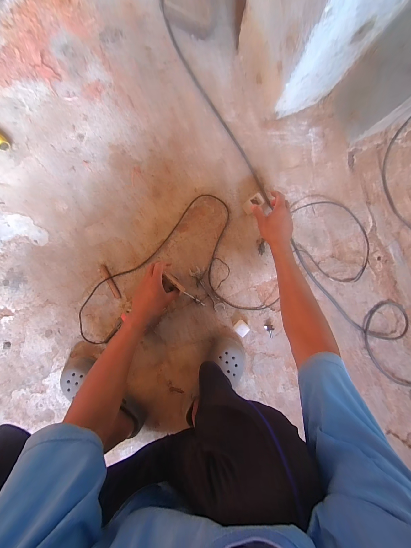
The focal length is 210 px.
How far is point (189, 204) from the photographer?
0.604 meters

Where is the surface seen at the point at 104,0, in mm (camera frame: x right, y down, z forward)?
(-283, -763, 577)

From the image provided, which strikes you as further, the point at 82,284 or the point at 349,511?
the point at 82,284

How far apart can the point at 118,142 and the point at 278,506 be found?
77.7 cm

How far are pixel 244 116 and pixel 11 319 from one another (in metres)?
0.891

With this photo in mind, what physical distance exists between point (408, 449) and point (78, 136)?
139.7 centimetres

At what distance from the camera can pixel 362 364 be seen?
64.2 cm

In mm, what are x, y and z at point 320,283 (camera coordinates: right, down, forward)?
(350, 29, 631)

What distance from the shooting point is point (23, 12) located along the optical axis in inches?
22.27

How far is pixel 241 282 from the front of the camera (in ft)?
2.053

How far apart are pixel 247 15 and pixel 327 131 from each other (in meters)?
0.347

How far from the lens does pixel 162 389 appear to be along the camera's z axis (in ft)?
2.001

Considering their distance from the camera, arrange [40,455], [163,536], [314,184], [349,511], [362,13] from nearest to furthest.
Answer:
[349,511], [163,536], [40,455], [362,13], [314,184]

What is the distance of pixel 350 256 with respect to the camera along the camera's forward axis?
646 millimetres

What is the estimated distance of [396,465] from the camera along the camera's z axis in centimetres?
20.3

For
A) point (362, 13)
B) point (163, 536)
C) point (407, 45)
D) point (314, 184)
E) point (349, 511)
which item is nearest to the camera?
point (349, 511)

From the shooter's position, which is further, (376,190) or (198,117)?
(376,190)

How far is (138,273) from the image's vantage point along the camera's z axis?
0.610 meters

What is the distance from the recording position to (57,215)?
0.585m

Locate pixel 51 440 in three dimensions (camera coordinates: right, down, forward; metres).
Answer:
(-0.200, 0.216, 0.270)

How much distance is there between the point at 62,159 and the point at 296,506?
816mm

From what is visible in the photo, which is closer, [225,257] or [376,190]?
[225,257]

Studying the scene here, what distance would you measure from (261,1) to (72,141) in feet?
1.828
